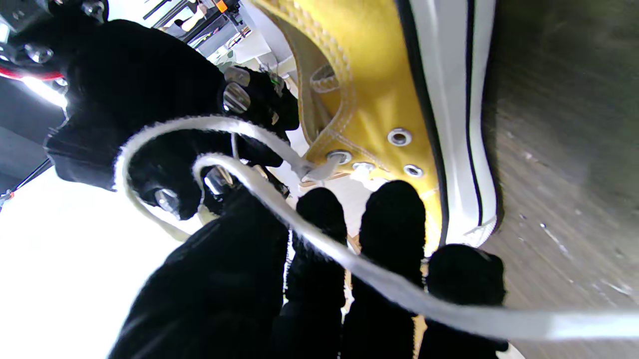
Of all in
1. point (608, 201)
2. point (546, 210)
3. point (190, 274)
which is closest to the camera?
point (190, 274)

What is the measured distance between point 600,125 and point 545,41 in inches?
1.08

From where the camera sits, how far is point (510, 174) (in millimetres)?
125

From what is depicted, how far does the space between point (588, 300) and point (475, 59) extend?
0.13 meters

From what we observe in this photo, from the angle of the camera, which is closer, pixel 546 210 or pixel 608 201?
pixel 608 201

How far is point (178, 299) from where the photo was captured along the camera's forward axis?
0.06 meters

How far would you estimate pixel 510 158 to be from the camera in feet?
0.39

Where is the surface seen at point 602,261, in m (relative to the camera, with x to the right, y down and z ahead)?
(0.112, 0.026, 0.102)

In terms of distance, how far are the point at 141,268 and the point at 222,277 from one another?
0.62 metres

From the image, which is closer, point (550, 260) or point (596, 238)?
point (596, 238)

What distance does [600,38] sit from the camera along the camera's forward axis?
6.2 cm

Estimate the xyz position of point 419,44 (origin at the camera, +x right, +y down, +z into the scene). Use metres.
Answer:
(0.033, -0.044, 0.081)

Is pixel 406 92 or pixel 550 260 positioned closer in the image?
pixel 406 92

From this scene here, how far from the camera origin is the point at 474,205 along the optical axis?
14.0cm

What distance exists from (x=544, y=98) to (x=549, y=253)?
0.291ft

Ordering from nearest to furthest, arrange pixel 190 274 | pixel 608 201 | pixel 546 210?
pixel 190 274 < pixel 608 201 < pixel 546 210

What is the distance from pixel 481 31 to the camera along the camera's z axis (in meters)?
0.08

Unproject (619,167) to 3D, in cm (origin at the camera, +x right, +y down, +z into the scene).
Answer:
(8.7, -0.7, 7.4)

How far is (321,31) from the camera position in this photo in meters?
0.08

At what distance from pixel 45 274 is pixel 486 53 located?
37.42 inches

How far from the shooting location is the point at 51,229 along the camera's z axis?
731 millimetres

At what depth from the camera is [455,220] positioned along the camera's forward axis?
0.14 m
